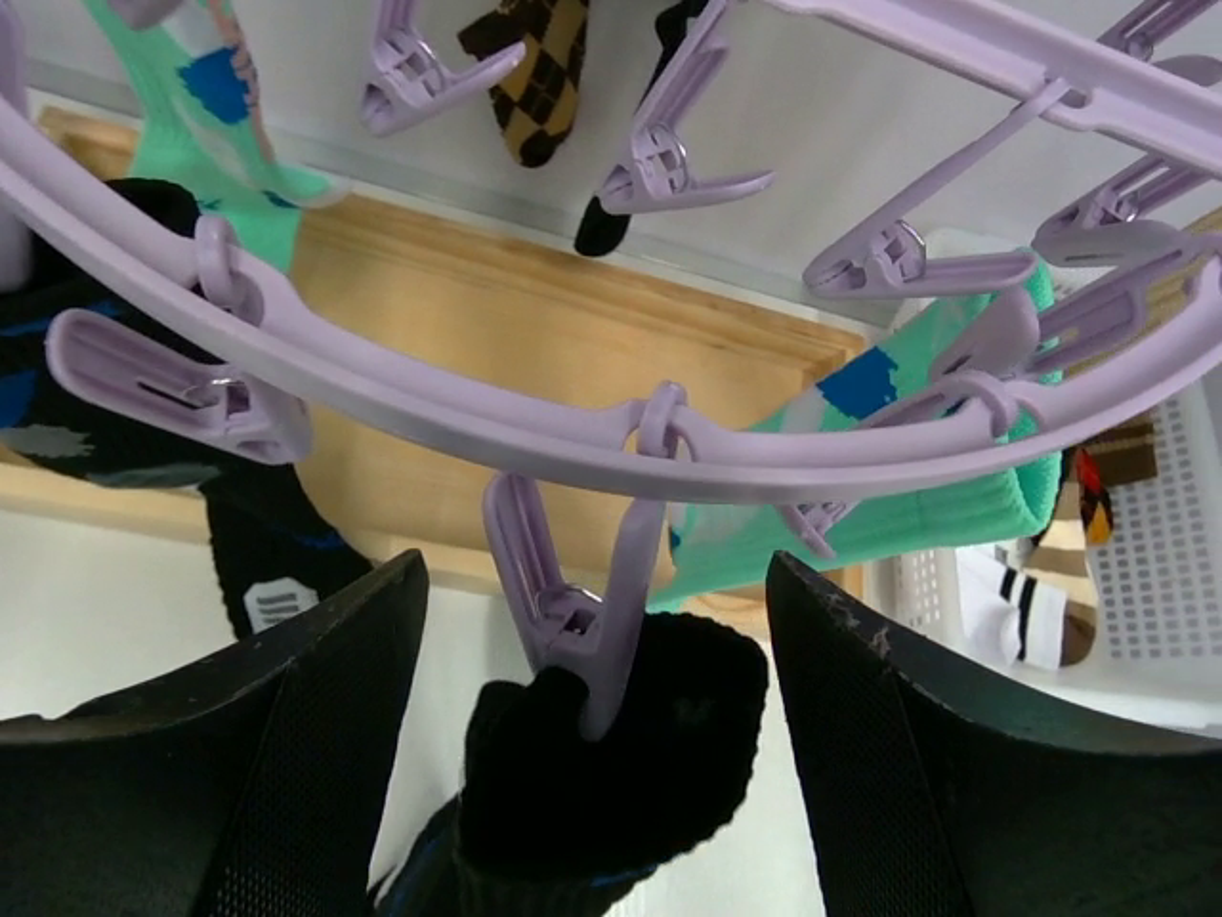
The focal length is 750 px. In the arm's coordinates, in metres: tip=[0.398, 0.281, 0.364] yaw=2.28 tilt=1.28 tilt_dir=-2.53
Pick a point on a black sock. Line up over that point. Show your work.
Black sock: at (562, 820)
Spot straight below the gripper: (592, 566)
Error right in the picture ~ -0.006 m
Error up in the picture ~ -0.046 m
Picture right, in the arm's axes = (cos(yaw), sin(yaw)) = (cos(2.28), sin(2.28)) = (-0.651, 0.759)
Picture up, in the arm's axes = (-sin(yaw), cos(yaw)) = (-0.759, -0.651)
Move = error right * picture right + error up * picture up = -0.006 * (-0.651, 0.759) + (-0.046) * (-0.759, -0.651) = (0.039, 0.025) m
Target = tip + move = (0.398, 0.281) + (0.039, 0.025) = (0.437, 0.306) m
Distance to move = sqrt(0.039**2 + 0.025**2) = 0.046 m
Already lined up (within 0.02 m)? 0.046 >= 0.02, so no
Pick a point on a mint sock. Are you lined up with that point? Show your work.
Mint sock: at (188, 65)
Spot straight below the gripper: (592, 566)
Error right in the picture ~ -0.124 m
Error up in the picture ~ 0.187 m
Picture right, in the arm's axes = (cos(yaw), sin(yaw)) = (cos(2.28), sin(2.28)) = (-0.651, 0.759)
Picture up, in the arm's axes = (-sin(yaw), cos(yaw)) = (-0.759, -0.651)
Move = error right * picture right + error up * picture up = -0.124 * (-0.651, 0.759) + 0.187 * (-0.759, -0.651) = (-0.061, -0.216) m
Target = tip + move = (0.398, 0.281) + (-0.061, -0.216) = (0.337, 0.065) m
Distance to move = sqrt((-0.061)**2 + (-0.216)**2) = 0.224 m
Lined up (within 0.02 m)? 0.224 >= 0.02, so no
